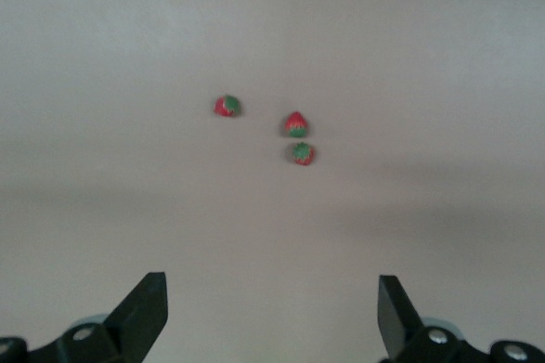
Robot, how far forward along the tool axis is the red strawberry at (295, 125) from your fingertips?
Approx. 0.365 metres
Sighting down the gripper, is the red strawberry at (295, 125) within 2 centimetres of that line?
No
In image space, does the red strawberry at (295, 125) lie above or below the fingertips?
Above
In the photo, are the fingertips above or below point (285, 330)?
Above
